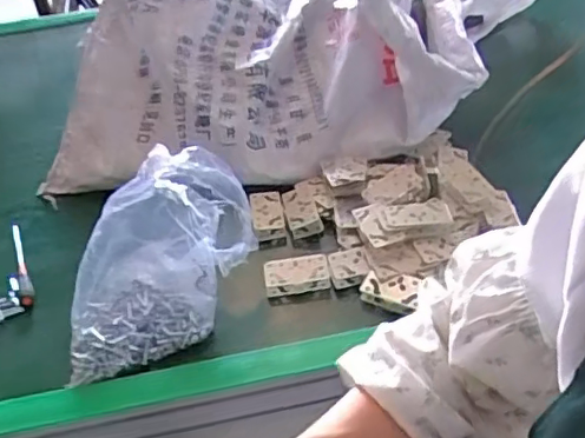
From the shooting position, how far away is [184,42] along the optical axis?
1.013m

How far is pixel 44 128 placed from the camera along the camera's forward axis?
118.7cm

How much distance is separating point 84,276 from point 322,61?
516 mm

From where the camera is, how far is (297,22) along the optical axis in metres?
1.082

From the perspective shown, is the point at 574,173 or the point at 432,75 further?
the point at 432,75

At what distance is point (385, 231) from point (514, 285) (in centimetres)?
45.2

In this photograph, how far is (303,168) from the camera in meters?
0.978

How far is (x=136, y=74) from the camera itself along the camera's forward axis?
3.473ft

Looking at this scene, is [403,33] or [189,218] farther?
[403,33]

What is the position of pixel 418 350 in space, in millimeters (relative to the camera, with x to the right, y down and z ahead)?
(76, 80, 410)

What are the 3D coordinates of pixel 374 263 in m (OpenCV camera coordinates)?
(0.098, 0.053, 0.811)

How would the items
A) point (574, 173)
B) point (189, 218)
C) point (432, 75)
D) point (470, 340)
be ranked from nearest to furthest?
point (574, 173) → point (470, 340) → point (189, 218) → point (432, 75)

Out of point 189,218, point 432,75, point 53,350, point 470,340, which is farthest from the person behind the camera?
point 432,75

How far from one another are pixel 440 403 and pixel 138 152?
0.717 metres

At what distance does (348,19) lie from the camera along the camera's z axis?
104.4 cm

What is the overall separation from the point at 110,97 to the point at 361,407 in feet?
2.593

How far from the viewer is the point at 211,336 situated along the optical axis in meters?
0.777

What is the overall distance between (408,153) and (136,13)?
46.6 cm

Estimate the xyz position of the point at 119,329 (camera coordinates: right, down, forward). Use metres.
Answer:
(-0.197, 0.126, 0.781)

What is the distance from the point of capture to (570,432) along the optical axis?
28.5 cm

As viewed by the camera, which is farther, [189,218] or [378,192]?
[378,192]

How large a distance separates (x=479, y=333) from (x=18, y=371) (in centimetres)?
59.3

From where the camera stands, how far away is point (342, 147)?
3.214ft
